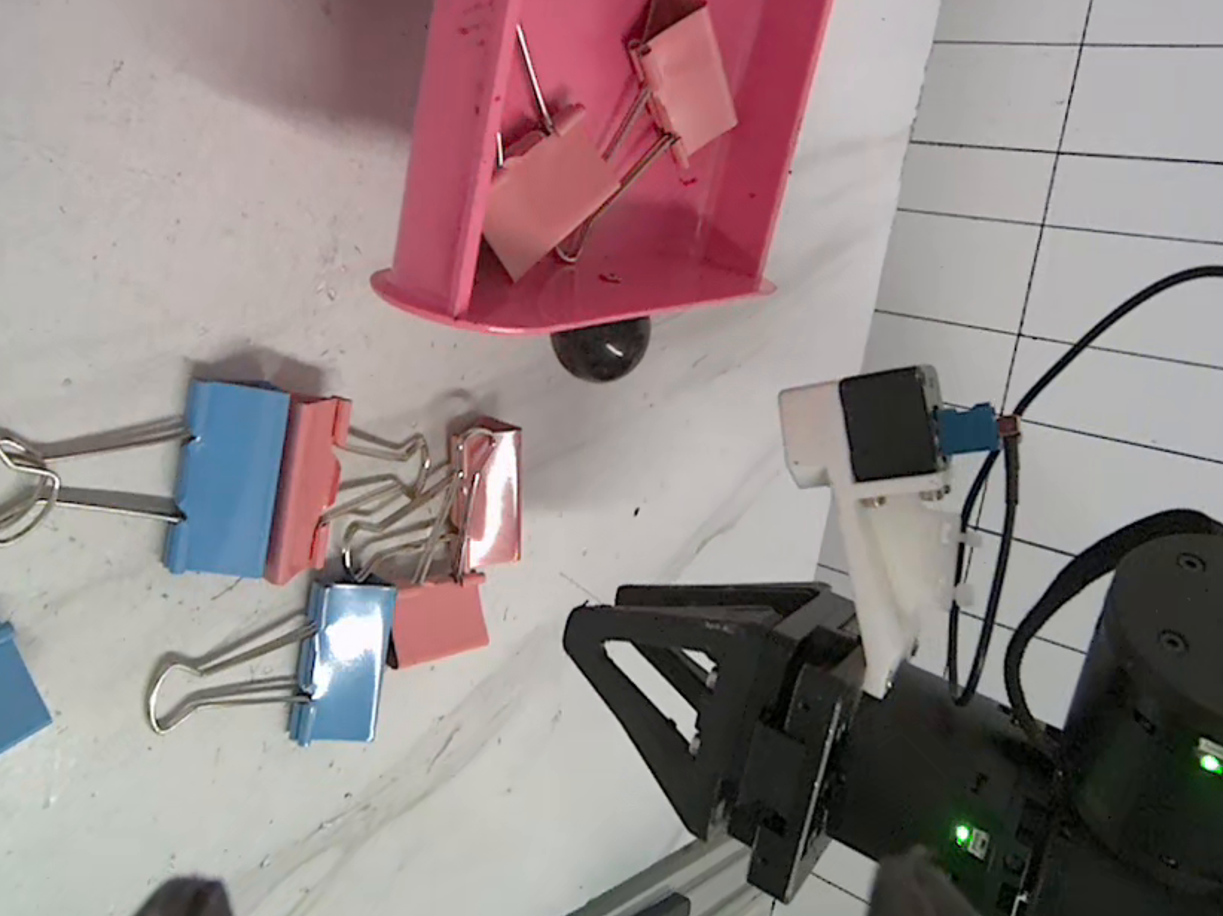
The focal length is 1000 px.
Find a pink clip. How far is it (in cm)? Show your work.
Position in the image: (310, 484)
Endpoints: (293, 579), (323, 398)
Apparent span = sqrt((323 - 293)^2 + (579 - 398)^2) = 183 px
True span ≈ 5.3 cm
Depth = focal length * true span / apparent span = 1000 * 5.3 / 183 = 29.0 cm
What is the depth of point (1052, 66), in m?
0.80
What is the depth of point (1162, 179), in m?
0.74
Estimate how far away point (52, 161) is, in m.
0.24
